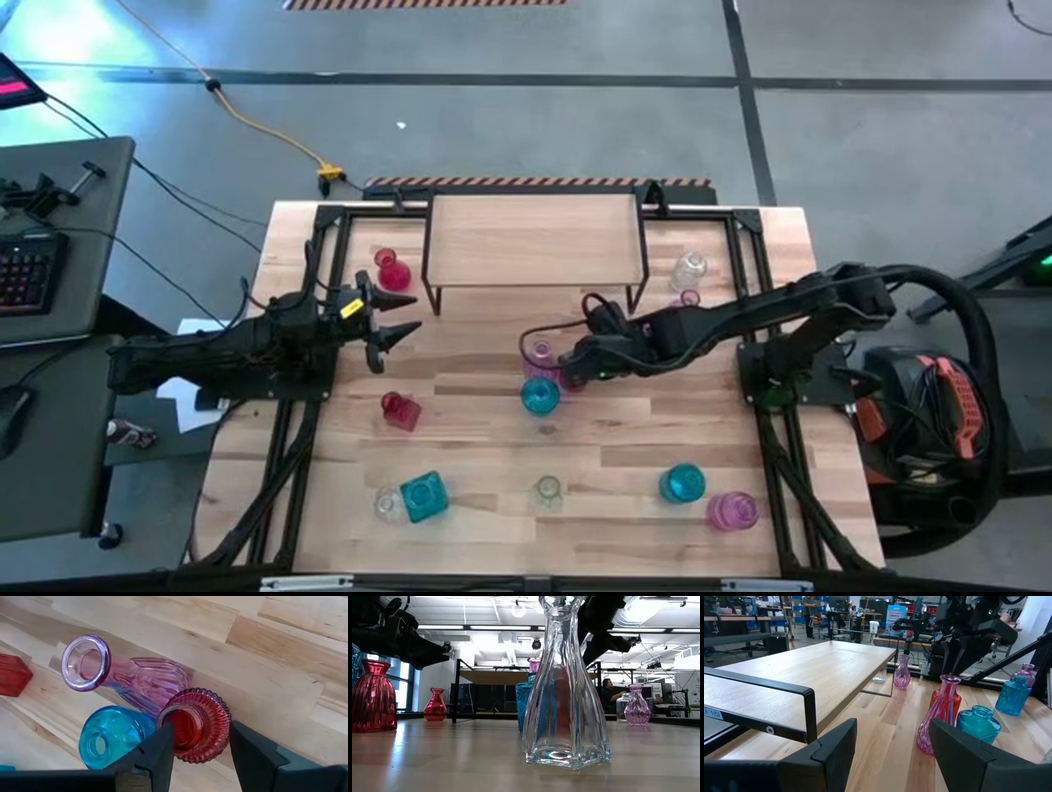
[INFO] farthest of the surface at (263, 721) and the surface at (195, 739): The surface at (263, 721).
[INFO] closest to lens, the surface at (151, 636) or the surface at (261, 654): The surface at (261, 654).
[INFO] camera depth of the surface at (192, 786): 9.0 inches.
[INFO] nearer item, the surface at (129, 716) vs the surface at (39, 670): The surface at (129, 716).
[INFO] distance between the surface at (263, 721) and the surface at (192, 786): 4.5 inches.
